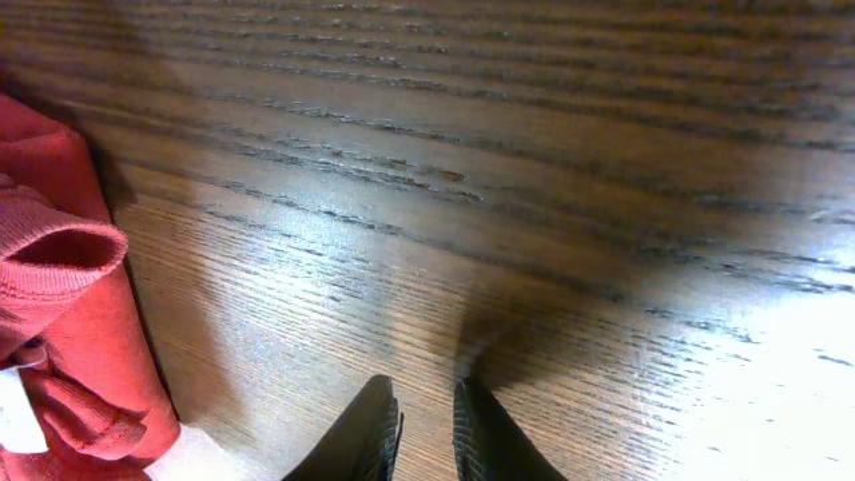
Input: how far forward along the tool axis is the cloth seen at [70, 321] relative to the finger tips
Use cm. Leave out the unit.
Output: 3.6
Input: Is the cloth seen at [70, 321] left or right of the gripper, and by how much, in cm? Leave out the unit. Positive means left.
Output: +10.8
